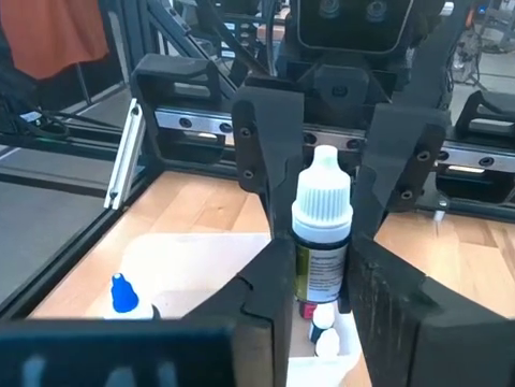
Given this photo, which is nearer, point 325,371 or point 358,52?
point 358,52

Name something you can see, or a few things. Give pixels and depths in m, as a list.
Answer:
- small food coloring bottle (323, 242): 0.096 m
- cap (323, 204): 0.092 m

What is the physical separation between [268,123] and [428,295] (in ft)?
0.299

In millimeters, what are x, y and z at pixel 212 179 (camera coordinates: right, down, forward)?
(-65, -22, 527)

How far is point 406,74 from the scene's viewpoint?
14.8 cm

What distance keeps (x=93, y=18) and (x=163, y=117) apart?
300.3 centimetres

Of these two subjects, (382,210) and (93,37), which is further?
(93,37)

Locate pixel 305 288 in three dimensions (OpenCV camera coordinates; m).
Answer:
(0.015, 0.029, 0.104)

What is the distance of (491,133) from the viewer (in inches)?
5.92

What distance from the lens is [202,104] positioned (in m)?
0.171

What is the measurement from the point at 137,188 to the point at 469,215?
0.461m

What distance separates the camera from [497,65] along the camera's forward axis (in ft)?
12.458

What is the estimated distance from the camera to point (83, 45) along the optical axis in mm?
2593

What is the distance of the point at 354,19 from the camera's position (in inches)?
5.42

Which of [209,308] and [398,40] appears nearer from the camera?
[209,308]

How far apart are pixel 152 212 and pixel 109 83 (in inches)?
114.13

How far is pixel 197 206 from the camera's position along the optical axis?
473mm

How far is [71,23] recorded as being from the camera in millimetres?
2444
